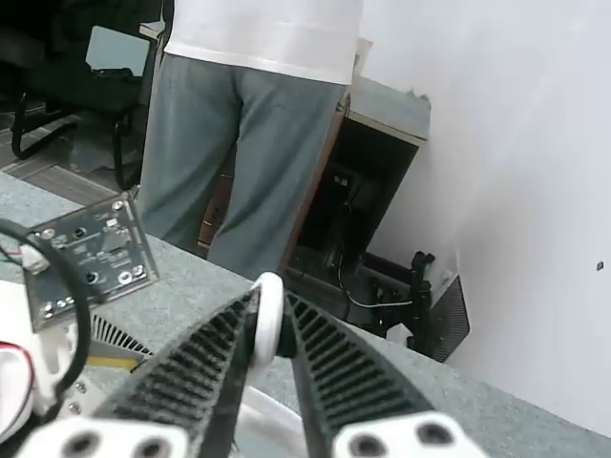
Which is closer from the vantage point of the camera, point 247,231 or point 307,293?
point 247,231

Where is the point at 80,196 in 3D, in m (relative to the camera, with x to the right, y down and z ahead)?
(-0.838, -0.107, 1.661)

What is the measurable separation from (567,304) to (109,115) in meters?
1.516

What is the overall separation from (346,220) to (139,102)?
940mm

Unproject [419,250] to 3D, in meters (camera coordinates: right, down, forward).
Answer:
(0.537, 0.118, 1.948)

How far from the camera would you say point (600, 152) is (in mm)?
976

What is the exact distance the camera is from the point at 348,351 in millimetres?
102

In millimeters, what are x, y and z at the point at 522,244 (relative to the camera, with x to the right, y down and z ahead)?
(605, 56, 1184)

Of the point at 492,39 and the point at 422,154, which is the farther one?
the point at 422,154

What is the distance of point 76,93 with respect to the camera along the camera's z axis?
5.064ft

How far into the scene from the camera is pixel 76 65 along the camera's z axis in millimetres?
1675

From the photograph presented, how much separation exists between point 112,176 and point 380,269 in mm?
1222

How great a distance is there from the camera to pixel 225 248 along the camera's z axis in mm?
1120

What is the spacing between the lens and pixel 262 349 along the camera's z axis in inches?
4.77

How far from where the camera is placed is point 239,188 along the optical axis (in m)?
1.020

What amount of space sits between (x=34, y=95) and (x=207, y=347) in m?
1.822

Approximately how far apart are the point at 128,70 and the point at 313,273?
3.593ft

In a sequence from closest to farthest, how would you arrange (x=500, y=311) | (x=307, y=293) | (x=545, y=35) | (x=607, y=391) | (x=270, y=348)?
(x=270, y=348)
(x=607, y=391)
(x=500, y=311)
(x=545, y=35)
(x=307, y=293)

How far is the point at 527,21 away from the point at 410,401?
1707mm

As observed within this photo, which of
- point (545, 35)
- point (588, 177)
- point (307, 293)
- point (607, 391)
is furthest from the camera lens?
point (307, 293)

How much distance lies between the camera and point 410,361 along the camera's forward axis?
1.927 feet

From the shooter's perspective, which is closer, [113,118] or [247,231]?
[247,231]

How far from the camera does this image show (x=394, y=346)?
1.971ft
